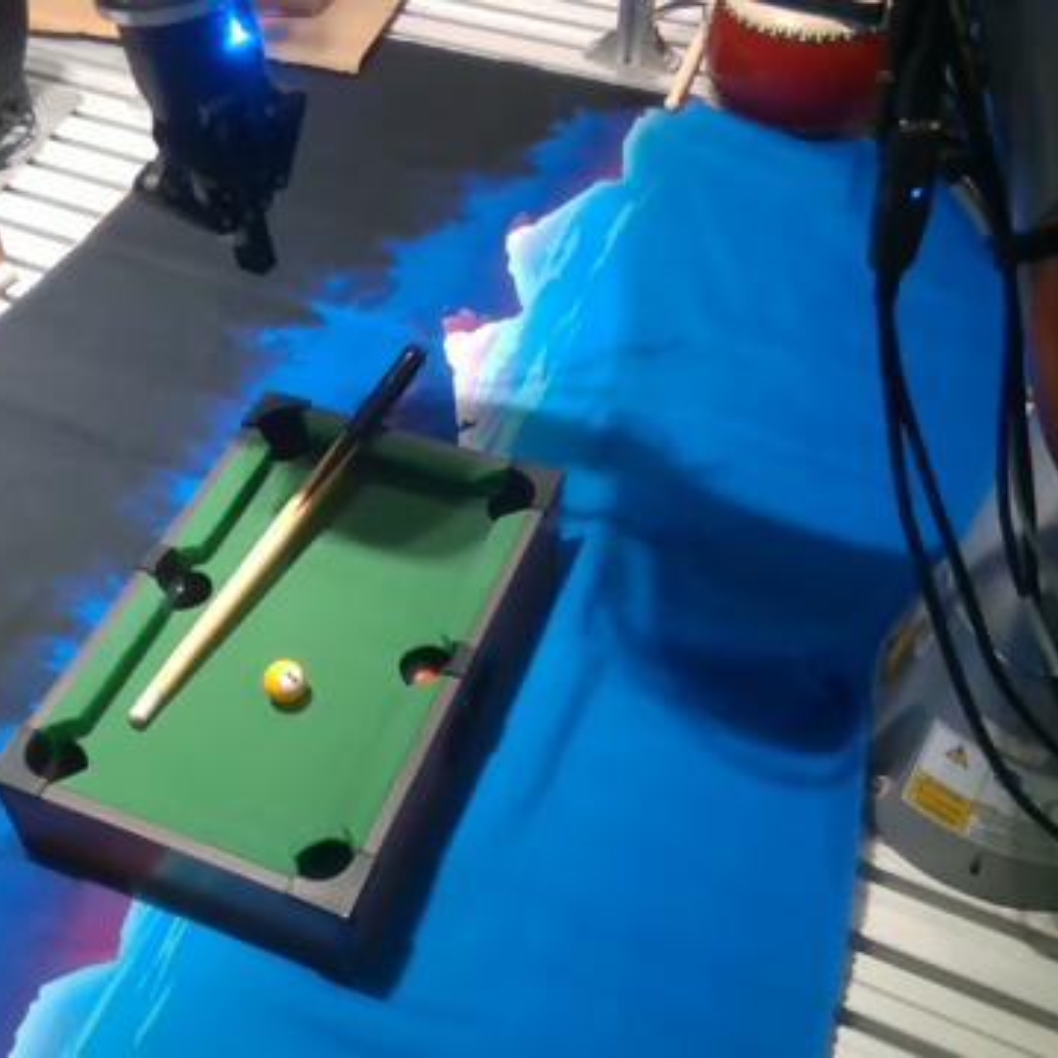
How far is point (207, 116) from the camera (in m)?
0.747
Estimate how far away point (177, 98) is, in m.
0.722
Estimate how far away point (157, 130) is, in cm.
74.4
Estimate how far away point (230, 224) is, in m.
0.797
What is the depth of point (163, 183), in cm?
73.8
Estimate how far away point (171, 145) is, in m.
0.740
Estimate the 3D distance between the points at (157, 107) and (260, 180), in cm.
8.3
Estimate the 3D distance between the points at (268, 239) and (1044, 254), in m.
0.464
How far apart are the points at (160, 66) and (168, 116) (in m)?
0.029
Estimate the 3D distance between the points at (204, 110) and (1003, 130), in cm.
42.2
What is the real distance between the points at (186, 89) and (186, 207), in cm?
6.6
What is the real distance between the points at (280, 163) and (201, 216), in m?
0.068
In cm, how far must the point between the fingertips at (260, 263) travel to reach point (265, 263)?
1.2
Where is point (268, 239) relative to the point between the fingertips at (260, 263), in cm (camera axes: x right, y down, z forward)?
0.7, -1.1, -1.7
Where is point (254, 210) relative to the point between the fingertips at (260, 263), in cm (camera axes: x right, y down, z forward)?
0.0, -2.7, -2.7
